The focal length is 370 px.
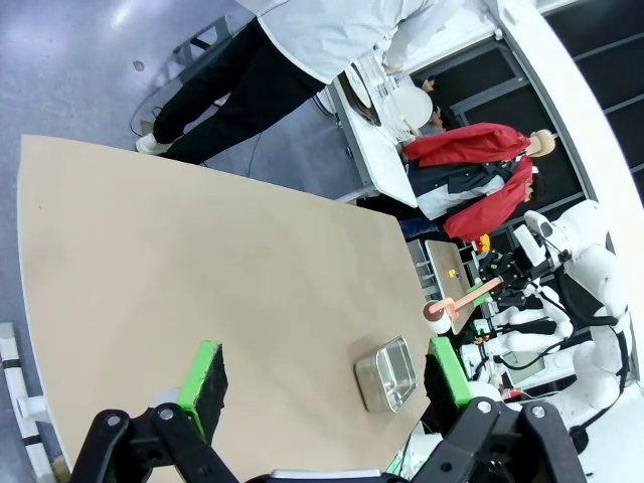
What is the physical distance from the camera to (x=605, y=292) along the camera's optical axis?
53.0 centimetres

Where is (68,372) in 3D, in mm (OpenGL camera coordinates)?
(-222, -111, -255)

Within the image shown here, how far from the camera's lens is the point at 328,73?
101.4 cm

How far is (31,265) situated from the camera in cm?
25.7

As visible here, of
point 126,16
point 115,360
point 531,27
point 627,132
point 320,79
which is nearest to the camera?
point 115,360

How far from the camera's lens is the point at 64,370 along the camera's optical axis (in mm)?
253

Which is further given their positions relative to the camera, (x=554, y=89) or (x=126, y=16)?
(x=554, y=89)

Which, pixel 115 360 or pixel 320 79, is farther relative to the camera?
pixel 320 79

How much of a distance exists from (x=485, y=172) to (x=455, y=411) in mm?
1997

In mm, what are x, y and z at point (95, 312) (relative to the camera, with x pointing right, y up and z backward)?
(-217, -62, -301)

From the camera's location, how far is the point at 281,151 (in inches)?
97.89

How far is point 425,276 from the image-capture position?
6.722 ft

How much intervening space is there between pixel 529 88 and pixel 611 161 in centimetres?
138.0

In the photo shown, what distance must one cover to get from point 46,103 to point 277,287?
131.1 cm

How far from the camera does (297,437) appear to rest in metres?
0.47

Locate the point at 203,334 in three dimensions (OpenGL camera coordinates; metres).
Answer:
(-0.138, -0.103, -0.408)

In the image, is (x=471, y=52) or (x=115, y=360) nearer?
(x=115, y=360)

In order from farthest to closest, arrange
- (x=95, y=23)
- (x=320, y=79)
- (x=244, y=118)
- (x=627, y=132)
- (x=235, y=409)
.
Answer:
(x=627, y=132)
(x=95, y=23)
(x=244, y=118)
(x=320, y=79)
(x=235, y=409)

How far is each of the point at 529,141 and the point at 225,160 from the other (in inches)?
65.77

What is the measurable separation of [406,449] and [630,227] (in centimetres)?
395.0

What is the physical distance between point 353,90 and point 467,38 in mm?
3831

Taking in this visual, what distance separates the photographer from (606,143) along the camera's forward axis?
3.24 meters

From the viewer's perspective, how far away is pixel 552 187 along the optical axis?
371.8 centimetres
